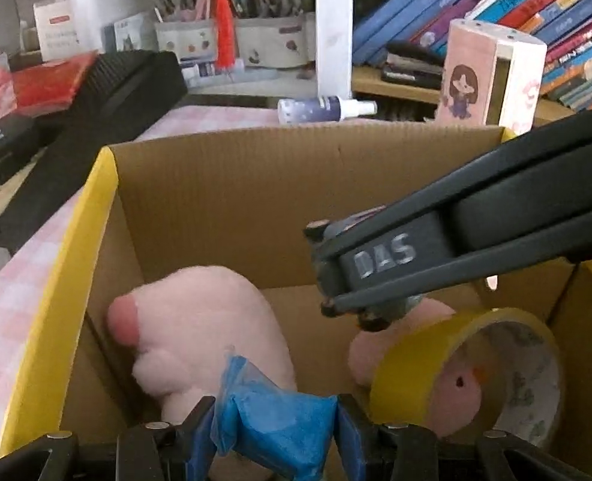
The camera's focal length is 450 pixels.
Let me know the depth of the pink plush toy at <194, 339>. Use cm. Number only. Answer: 17.8
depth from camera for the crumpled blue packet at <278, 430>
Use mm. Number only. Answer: 120
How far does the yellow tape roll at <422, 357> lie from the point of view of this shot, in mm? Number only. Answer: 166
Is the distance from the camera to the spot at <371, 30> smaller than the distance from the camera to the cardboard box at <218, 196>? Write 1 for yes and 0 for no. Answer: 0
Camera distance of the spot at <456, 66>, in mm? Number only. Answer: 312
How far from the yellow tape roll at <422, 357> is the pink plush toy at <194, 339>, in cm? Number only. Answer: 9.3
